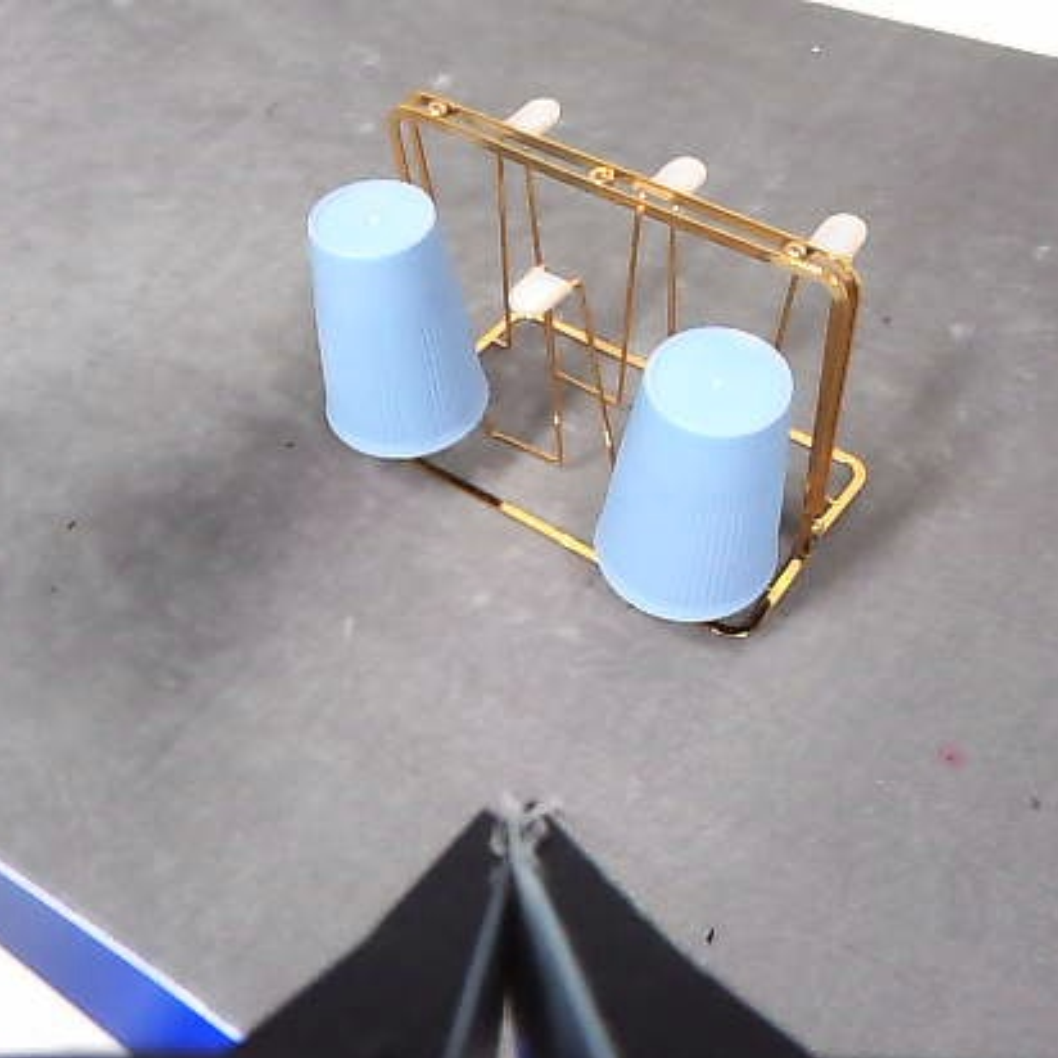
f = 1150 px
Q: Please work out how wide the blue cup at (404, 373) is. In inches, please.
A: 2.6 inches.
